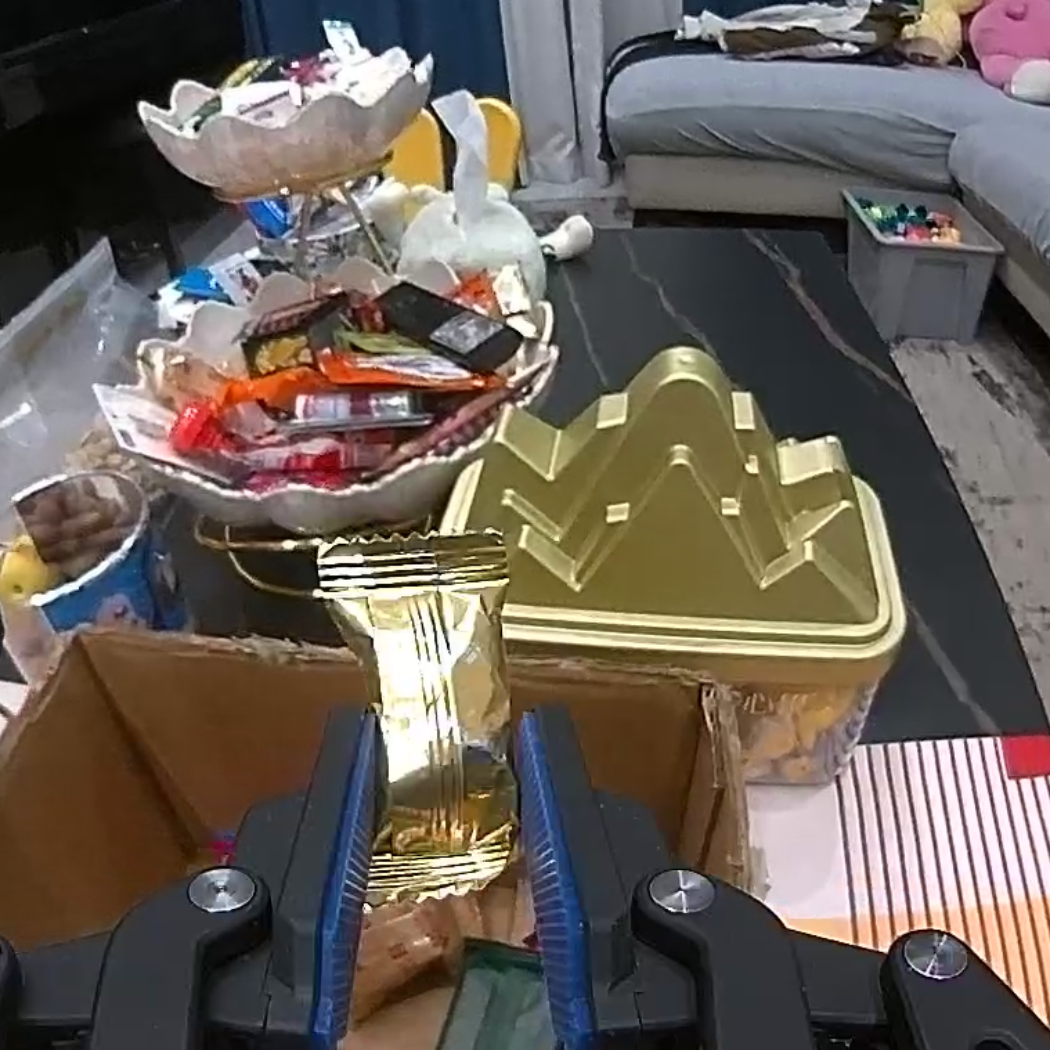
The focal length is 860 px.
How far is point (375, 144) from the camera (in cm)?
50.0
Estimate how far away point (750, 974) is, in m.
0.066
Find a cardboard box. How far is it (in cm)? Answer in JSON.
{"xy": [145, 747], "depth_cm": 33.3}
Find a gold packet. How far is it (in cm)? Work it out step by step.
Pixel: (415, 605)
Edge pixels: (410, 537), (430, 897)
Apparent size = √((430 - 410)² + (897 - 537)²) = 361 px
Real size ≈ 5.6 cm
Distance = focal length × real size / apparent size = 860 × 5.6 / 361 = 13.3 cm
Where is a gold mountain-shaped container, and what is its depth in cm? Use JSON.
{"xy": [660, 529], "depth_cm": 32.4}
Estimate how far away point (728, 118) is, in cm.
157.1
